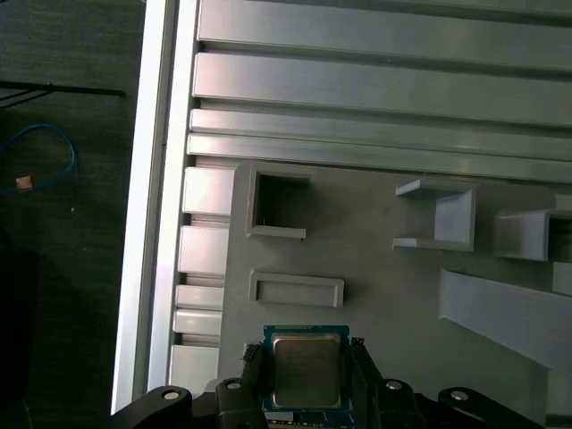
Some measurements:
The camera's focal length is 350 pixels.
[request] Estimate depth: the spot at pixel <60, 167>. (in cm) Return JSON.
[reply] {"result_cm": 110.1}
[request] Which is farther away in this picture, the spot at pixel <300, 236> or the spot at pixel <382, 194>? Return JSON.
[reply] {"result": "spot at pixel <382, 194>"}
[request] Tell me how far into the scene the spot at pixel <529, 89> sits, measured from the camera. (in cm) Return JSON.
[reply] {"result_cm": 24.7}
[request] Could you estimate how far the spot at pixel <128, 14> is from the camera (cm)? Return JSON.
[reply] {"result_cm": 111.8}
